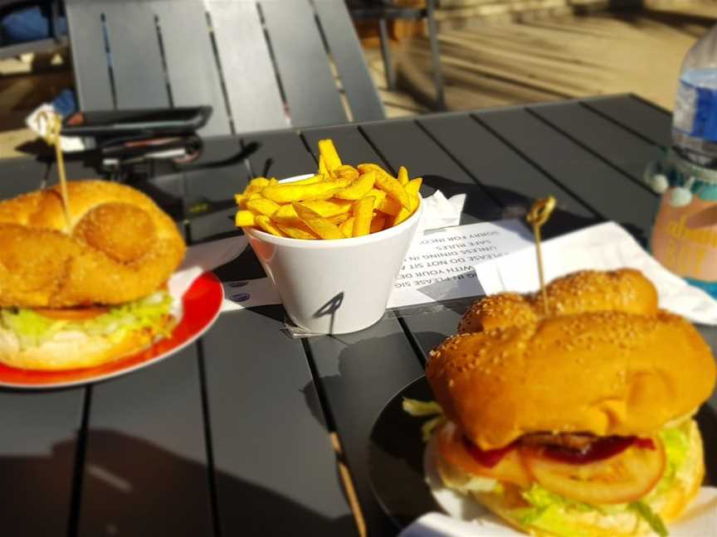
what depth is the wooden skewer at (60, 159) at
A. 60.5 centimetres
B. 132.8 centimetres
A
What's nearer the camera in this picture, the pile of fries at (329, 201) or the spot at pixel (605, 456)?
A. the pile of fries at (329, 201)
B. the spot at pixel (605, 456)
B
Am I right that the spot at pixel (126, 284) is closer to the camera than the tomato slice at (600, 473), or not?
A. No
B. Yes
A
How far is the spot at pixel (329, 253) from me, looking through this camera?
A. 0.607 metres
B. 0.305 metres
A
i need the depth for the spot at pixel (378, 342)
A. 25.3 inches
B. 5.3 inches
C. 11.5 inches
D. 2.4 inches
A
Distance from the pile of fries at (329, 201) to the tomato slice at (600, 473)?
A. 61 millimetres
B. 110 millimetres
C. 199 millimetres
C
